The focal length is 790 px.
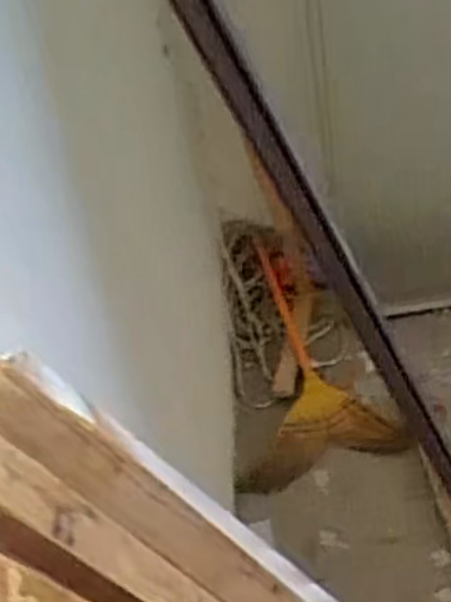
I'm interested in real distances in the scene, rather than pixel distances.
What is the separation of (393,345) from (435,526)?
21.08 inches

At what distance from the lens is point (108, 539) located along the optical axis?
0.618 m

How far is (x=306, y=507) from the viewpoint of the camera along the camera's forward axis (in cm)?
173.7

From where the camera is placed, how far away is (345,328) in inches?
82.41

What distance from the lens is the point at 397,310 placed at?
2.214m

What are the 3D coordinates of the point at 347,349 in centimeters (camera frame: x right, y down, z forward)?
(33.0, 13.3, 209.3)

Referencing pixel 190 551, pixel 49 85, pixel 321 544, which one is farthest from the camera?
pixel 321 544

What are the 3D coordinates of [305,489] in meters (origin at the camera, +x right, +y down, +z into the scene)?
(0.181, 0.434, 1.760)

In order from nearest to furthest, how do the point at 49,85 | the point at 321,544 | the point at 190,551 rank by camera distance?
the point at 49,85 → the point at 190,551 → the point at 321,544

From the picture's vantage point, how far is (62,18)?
1.674ft

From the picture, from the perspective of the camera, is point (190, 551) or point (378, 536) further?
point (378, 536)

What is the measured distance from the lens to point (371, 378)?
2053mm

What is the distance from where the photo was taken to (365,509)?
68.99 inches

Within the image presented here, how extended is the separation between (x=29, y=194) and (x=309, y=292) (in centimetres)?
147.6

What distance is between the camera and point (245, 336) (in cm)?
238.0

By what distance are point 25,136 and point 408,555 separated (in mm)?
1356

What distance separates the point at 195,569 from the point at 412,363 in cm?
145.5

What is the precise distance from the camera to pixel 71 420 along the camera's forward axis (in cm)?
62.6

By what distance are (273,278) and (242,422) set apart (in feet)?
1.657

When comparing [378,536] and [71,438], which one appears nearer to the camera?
[71,438]

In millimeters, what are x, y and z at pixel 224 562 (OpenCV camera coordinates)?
(-2, 252, 736)

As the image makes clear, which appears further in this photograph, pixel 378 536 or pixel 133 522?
pixel 378 536

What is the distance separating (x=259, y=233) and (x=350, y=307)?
1.085 feet
